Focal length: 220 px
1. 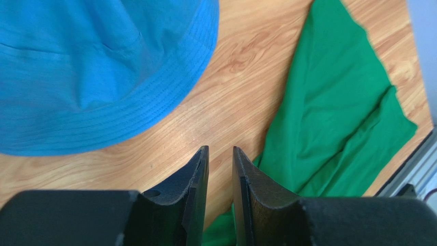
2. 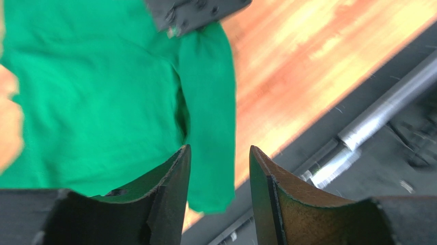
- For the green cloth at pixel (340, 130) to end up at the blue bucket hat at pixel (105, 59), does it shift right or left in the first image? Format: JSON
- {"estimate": "left"}
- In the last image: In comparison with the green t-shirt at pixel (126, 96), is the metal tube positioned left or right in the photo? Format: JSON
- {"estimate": "right"}
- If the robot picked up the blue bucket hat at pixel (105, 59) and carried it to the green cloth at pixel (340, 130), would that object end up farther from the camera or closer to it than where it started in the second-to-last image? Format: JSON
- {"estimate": "farther"}
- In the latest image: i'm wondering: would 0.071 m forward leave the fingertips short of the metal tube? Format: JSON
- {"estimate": true}
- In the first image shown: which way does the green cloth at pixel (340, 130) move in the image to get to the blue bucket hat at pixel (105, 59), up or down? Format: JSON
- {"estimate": "up"}
